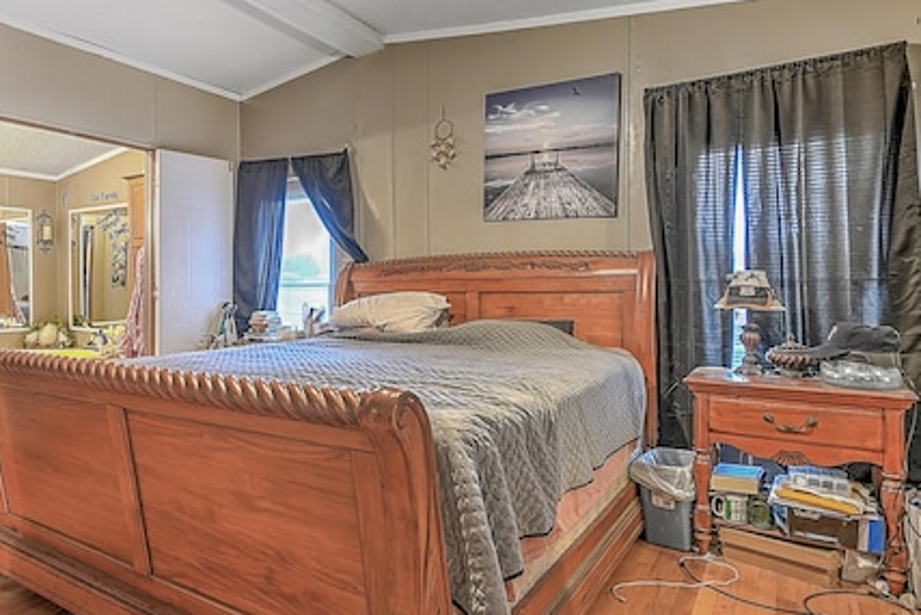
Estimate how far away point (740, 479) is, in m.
2.629
